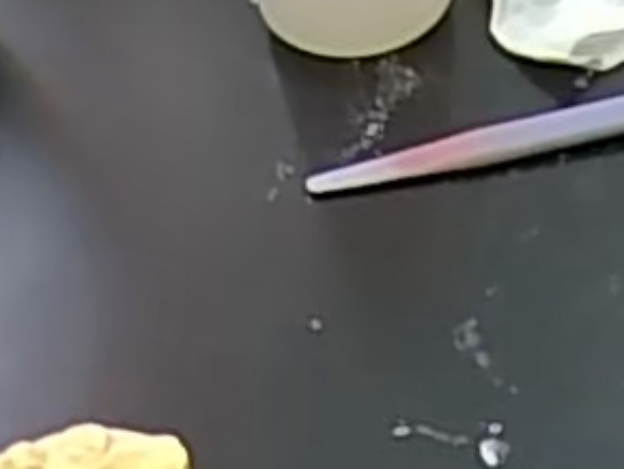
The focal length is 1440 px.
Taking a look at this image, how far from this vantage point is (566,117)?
0.998 feet

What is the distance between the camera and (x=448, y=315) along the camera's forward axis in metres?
0.276

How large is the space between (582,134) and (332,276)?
62mm

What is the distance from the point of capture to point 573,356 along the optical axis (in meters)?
0.263

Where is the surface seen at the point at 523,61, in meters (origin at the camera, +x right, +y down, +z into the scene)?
(0.048, -0.039, 0.324)

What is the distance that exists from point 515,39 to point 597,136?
37mm

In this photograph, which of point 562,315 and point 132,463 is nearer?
point 132,463

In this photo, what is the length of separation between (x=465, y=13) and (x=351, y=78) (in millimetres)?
34

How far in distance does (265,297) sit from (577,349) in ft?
0.204

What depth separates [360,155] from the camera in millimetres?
308

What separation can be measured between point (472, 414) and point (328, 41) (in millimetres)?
106

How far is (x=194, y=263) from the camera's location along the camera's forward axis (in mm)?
298

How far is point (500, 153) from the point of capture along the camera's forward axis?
0.301 m

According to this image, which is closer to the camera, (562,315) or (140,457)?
(140,457)

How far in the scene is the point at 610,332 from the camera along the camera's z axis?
0.879ft

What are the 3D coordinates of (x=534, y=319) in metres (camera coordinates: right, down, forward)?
(0.042, 0.016, 0.271)

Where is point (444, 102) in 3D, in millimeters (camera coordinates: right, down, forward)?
(29, -29, 319)

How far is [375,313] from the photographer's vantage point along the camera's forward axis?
10.97 inches

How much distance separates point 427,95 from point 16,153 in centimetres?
10.2

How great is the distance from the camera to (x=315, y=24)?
1.068 ft
